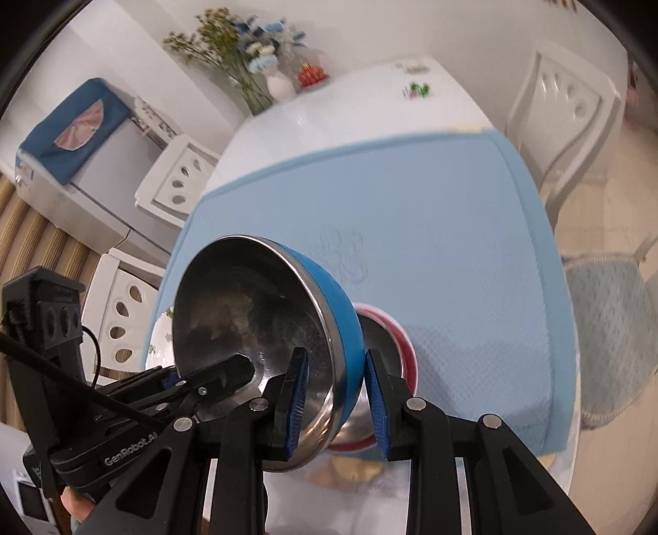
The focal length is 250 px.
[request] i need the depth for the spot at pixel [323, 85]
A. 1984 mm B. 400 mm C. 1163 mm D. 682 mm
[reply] D
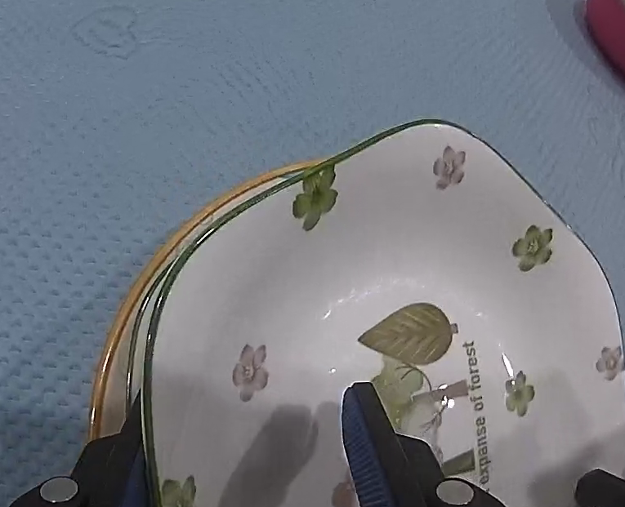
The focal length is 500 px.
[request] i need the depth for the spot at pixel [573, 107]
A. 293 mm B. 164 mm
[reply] A
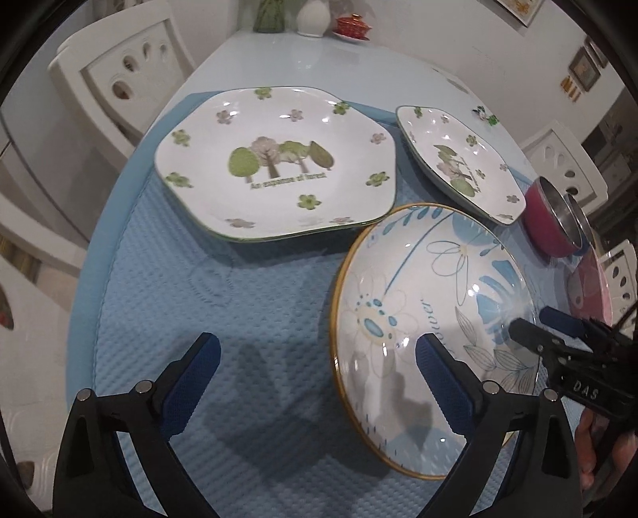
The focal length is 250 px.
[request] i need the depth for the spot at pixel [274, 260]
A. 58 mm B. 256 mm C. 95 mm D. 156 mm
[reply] D
